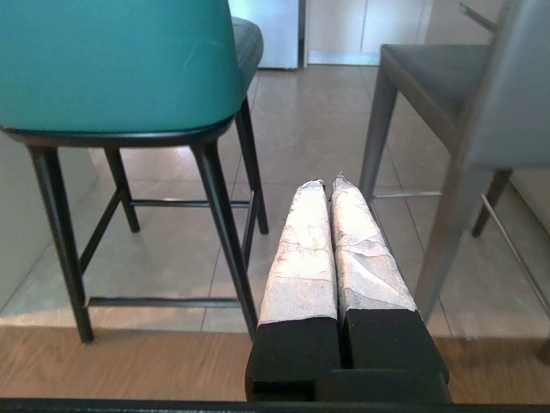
### How far is the spot at pixel (247,299) beyond the spot at pixel (79,94) as seen from the camera in centimetres? Round it.
31 cm.

### What's the camera's distance to the spot at pixel (407,221) in centimetres? Round it.
119 cm.

### Looking from the camera, how much further away is the spot at pixel (109,291) than the spot at pixel (113,89) in centimetres? Round it.
52 cm.

### Distance of the spot at pixel (289,134) from the lens in centimetres? Round it.
166 cm.

